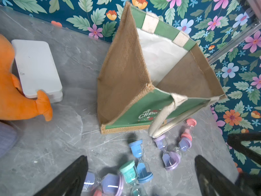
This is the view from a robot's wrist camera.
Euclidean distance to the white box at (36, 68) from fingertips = 30.6 cm
